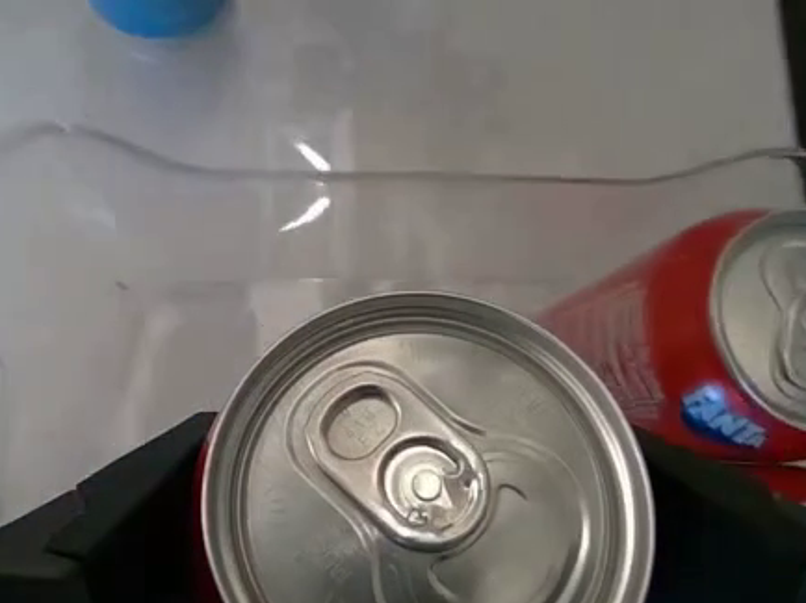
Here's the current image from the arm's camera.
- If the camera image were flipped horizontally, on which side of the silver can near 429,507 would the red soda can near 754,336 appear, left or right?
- Left
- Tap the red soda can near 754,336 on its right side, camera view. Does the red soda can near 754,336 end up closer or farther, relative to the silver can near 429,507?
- Closer
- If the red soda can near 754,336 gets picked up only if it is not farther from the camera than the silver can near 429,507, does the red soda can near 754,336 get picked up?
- No
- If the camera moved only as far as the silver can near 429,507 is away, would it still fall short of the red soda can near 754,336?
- Yes
